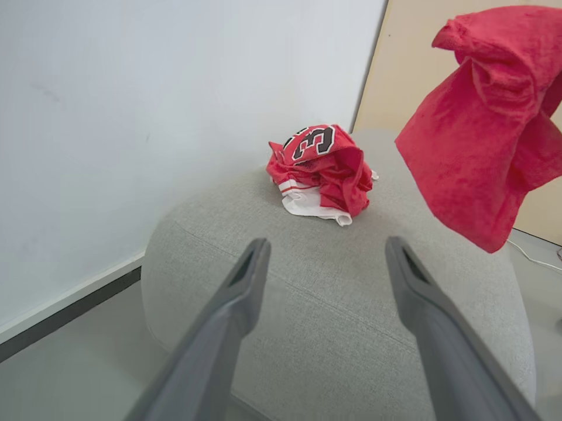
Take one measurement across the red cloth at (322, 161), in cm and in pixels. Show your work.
Real size ≈ 15.7 cm
Endpoints: (284, 143), (372, 186)
Apparent size = √((372 − 284)² + (186 − 143)²) = 98 px
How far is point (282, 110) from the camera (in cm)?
95.0
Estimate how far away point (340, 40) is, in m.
1.12
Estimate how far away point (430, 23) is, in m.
1.26
